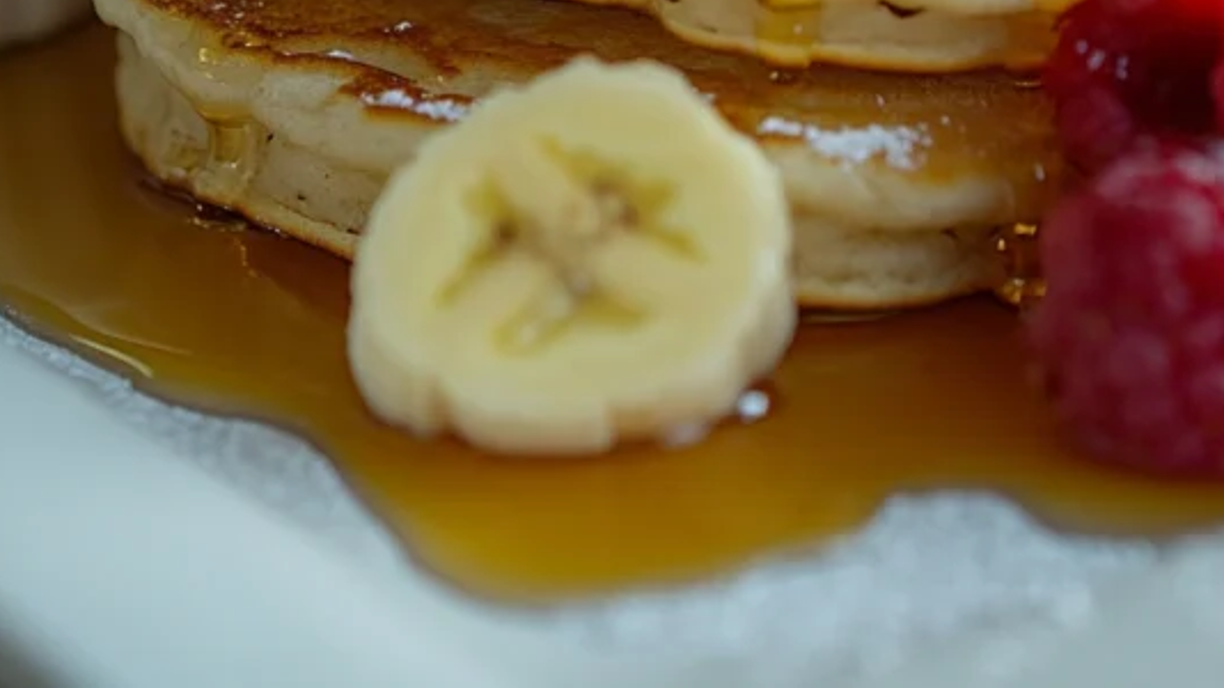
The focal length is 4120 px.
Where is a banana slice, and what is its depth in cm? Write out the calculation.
Position in the image: (574, 267)
Edges: (349, 347), (782, 196)
Apparent span = √((782 - 349)² + (347 - 196)²) = 459 px
Actual span ≈ 3.1 cm
Depth = focal length × actual span / apparent span = 4120 × 3.1 / 459 = 27.8 cm
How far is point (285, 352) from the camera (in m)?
0.298
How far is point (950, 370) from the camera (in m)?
0.294
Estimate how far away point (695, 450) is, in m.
0.282
